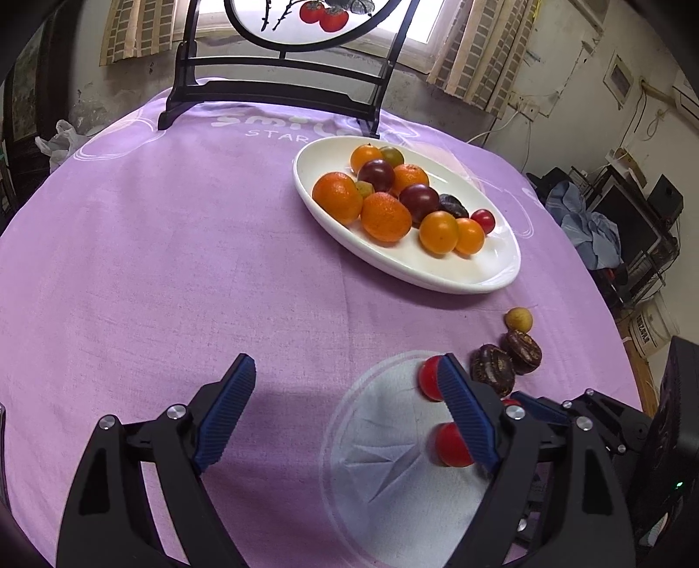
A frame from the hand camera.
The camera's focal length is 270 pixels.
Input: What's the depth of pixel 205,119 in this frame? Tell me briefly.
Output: The camera is 326 mm from pixel 205,119.
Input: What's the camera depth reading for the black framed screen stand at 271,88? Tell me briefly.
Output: Roughly 344 mm from the viewpoint.
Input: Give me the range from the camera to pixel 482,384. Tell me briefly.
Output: 88 mm from the camera.
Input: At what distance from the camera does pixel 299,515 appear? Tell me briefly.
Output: About 99 mm from the camera.
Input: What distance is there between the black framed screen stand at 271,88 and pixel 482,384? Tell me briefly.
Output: Looks like 482 mm.
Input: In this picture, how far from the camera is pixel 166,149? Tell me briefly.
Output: Estimated at 245 mm.
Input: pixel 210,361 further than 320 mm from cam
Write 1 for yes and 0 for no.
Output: 0
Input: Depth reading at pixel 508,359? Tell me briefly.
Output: It's about 173 mm away.
